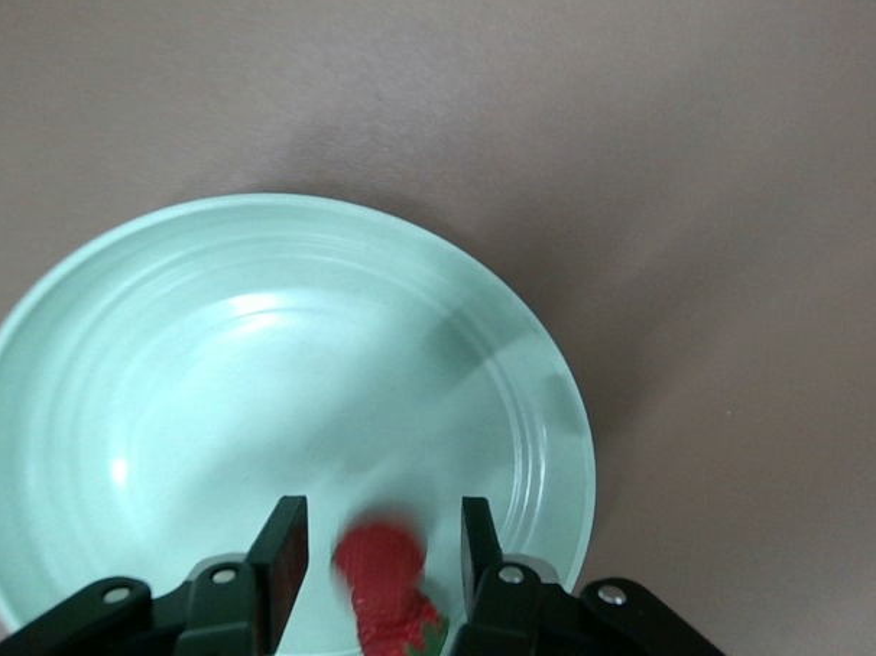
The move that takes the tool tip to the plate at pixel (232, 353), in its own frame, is 5 cm to the left, 5 cm up and 3 cm forward.
